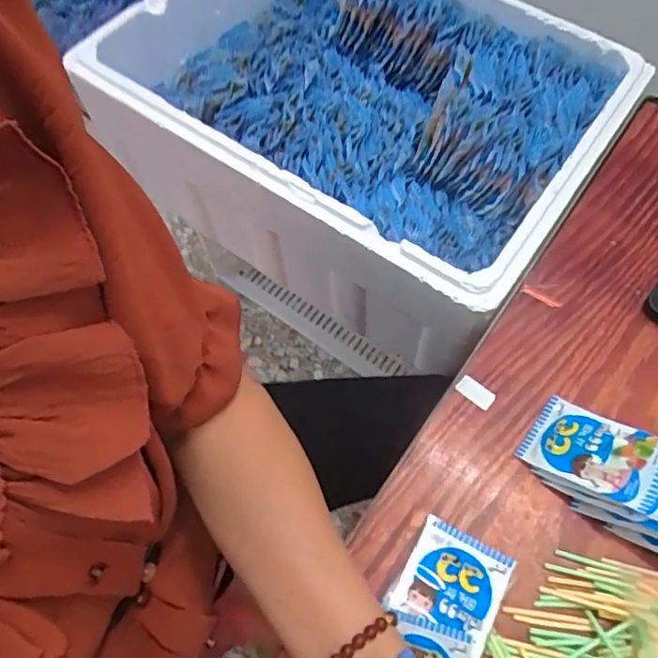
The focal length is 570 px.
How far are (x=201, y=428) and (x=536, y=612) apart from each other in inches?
10.82

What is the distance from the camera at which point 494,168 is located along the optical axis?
0.630m

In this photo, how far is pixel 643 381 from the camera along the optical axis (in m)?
0.491

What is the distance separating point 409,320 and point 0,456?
446 mm

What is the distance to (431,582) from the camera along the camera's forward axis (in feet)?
1.369

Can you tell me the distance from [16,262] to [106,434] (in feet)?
0.268

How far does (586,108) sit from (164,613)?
0.643 m

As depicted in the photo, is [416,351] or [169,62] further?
[169,62]

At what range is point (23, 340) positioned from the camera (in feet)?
0.729

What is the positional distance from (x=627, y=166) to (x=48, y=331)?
1.899ft

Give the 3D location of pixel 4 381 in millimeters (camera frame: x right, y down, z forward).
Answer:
(-121, 19, 223)

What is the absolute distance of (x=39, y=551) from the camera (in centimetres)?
27.1

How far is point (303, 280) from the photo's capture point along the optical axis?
711mm

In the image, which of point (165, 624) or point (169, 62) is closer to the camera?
point (165, 624)

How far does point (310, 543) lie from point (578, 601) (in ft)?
0.694

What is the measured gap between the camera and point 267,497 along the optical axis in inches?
14.19

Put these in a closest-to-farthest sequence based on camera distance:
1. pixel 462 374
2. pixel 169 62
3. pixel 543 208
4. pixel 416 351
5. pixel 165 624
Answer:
pixel 165 624
pixel 462 374
pixel 543 208
pixel 416 351
pixel 169 62

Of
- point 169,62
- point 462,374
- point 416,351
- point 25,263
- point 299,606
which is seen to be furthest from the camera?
point 169,62

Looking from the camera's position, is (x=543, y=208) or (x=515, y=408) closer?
(x=515, y=408)

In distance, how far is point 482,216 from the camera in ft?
2.267

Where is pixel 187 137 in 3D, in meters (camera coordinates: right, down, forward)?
(-0.151, -0.206, 0.614)

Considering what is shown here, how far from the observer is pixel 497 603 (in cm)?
40.3

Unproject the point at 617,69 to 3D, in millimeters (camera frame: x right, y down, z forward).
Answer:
(342, -308, 639)
